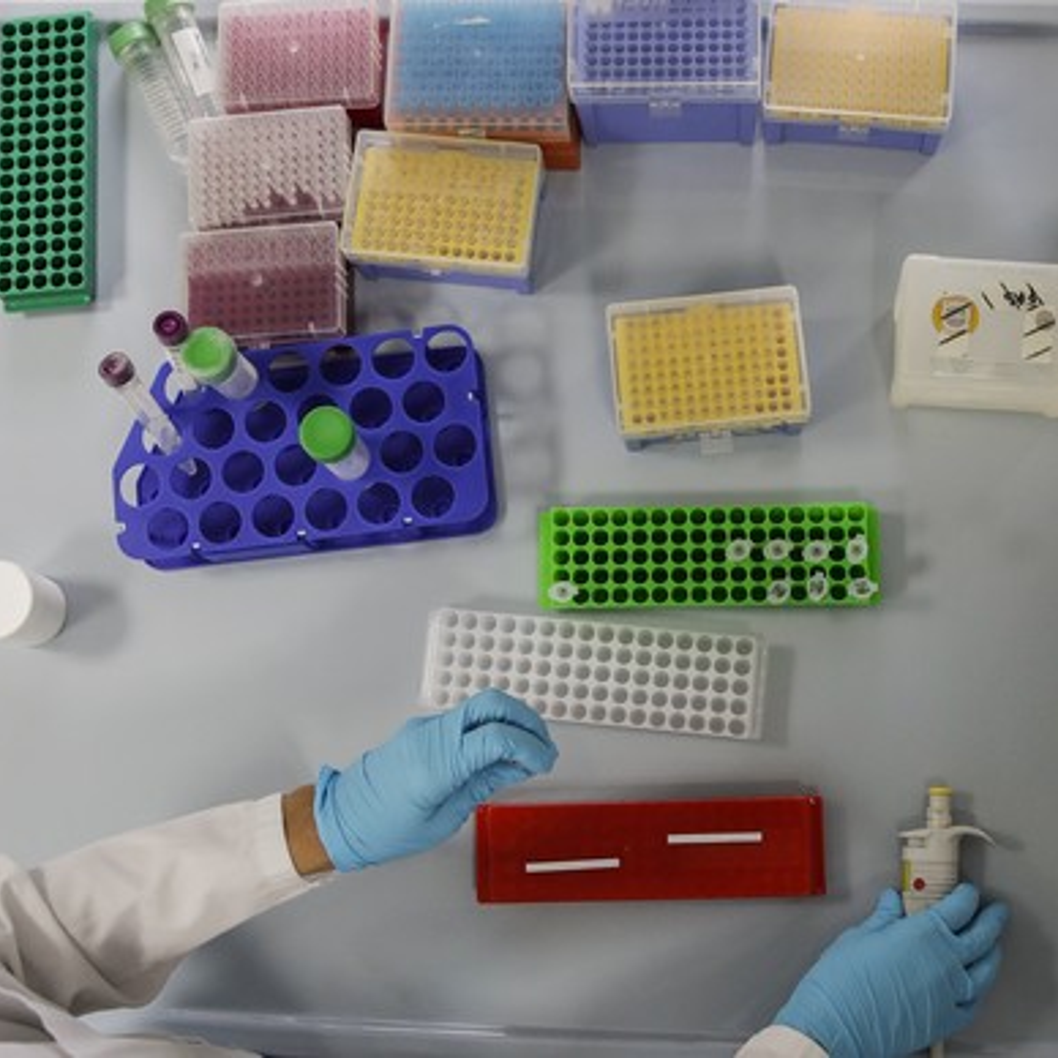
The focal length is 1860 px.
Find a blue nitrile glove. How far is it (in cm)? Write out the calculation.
Pixel: (429, 778)
Endpoints: (320, 838), (538, 718)
Size in the image = sqrt((538 - 320)^2 + (838 - 718)^2) = 249 px
True size: about 15.2 cm
Distance from the camera = focal length * true size / size in the image = 1860 * 15.2 / 249 = 113.5 cm
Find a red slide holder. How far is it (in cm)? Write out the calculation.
Pixel: (653, 849)
Endpoints: (475, 854), (824, 846)
Size in the image = sqrt((824 - 475)^2 + (854 - 846)^2) = 349 px
True size: about 22.8 cm
Distance from the camera = focal length * true size / size in the image = 1860 * 22.8 / 349 = 121.5 cm
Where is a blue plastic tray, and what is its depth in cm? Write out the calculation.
Pixel: (287, 484)
Endpoints: (115, 508), (486, 410)
Size in the image = sqrt((486 - 115)^2 + (508 - 410)^2) = 384 px
True size: about 26.1 cm
Distance from the camera = focal length * true size / size in the image = 1860 * 26.1 / 384 = 126.4 cm
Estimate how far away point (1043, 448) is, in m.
1.261
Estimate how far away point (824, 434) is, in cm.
127.2
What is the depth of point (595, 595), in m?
1.251
